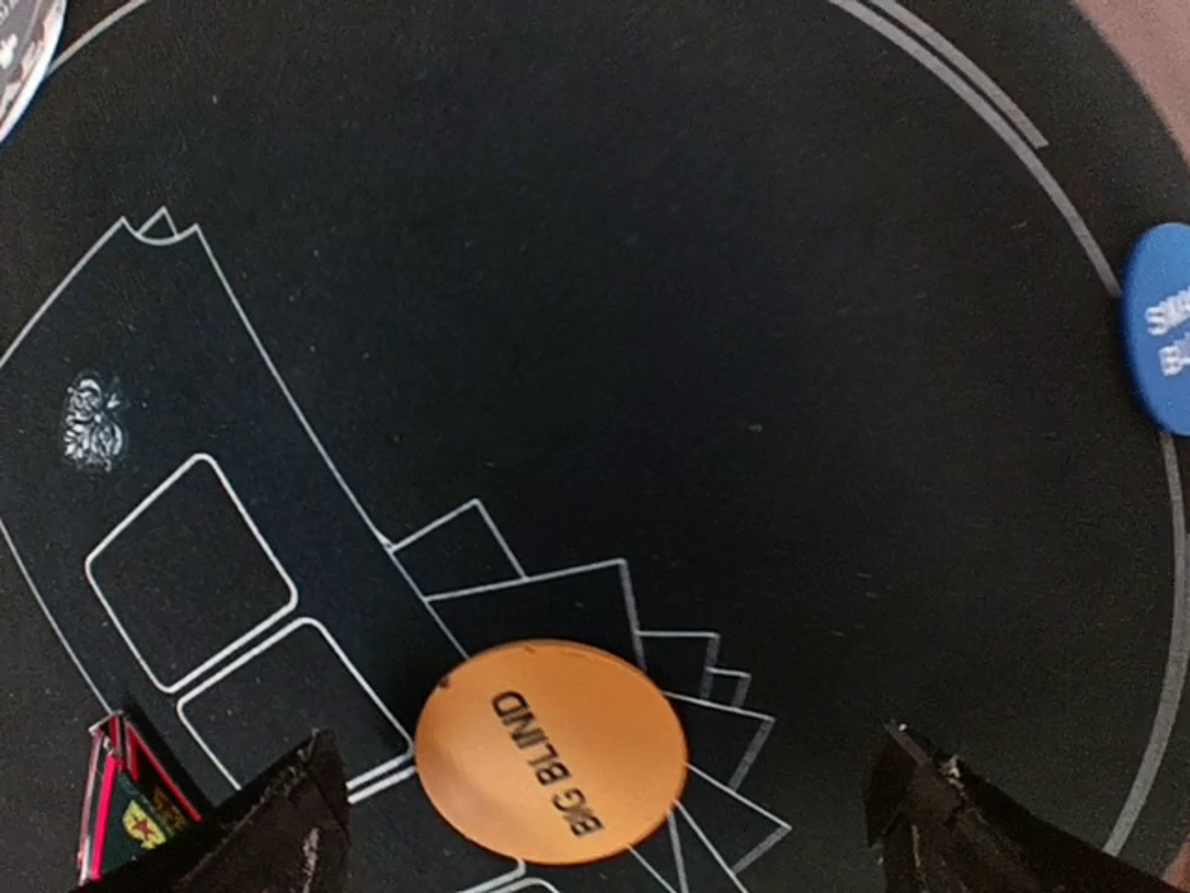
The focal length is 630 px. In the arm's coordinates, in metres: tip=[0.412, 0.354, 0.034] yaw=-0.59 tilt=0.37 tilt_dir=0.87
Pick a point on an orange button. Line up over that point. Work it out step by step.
Orange button: at (551, 748)
Where the gripper would land: (611, 747)
Offset right in the image ≈ -0.011 m
Offset up in the image ≈ 0.000 m
Image right, in the arm's axes = (cos(yaw), sin(yaw)) = (cos(-0.59), sin(-0.59)) = (0.831, -0.556)
Image up, in the arm's axes = (-sin(yaw), cos(yaw)) = (0.556, 0.831)
Move = offset right × image right + offset up × image up = -0.011 × (0.831, -0.556) + 0.000 × (0.556, 0.831) = (-0.009, 0.006) m
Goal = tip + move = (0.412, 0.354) + (-0.009, 0.006) = (0.403, 0.360) m
Distance to move = √((-0.009)² + 0.006²) = 0.011 m
Lined up before moving (within 0.02 m)? 0.011 < 0.02, so yes
